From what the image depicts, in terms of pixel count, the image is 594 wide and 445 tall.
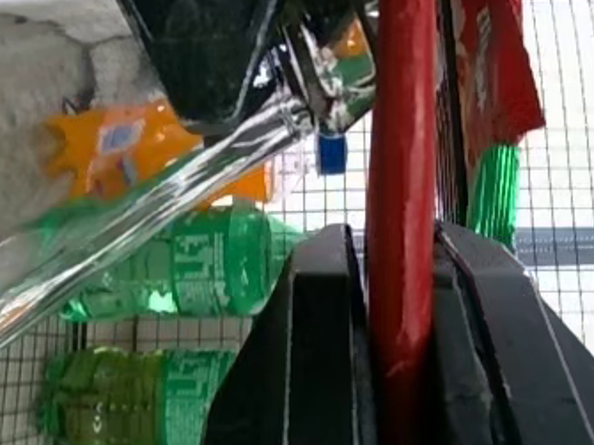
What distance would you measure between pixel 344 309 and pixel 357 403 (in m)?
0.011

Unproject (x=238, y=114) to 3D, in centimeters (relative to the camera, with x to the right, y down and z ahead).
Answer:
(-0.6, -1.1, 7.2)

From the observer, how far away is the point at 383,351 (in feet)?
0.215

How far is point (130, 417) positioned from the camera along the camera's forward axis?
376 millimetres

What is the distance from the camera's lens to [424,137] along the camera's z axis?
65mm

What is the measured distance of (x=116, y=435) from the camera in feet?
1.234

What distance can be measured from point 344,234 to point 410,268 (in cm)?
2.2

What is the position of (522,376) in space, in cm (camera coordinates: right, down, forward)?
(2.0, 1.3, 6.1)

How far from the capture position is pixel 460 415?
60mm

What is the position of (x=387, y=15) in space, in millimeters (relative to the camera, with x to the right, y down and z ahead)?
(9, -21, 71)

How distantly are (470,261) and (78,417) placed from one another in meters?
0.348

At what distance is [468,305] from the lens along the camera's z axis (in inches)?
2.81

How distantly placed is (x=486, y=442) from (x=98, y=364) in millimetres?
360

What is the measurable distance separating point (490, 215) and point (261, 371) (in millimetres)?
165

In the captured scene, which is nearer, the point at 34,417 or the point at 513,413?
the point at 513,413

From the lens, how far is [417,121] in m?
0.065

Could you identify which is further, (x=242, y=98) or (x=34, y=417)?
(x=34, y=417)

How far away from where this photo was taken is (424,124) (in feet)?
0.215

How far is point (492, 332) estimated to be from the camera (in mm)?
65
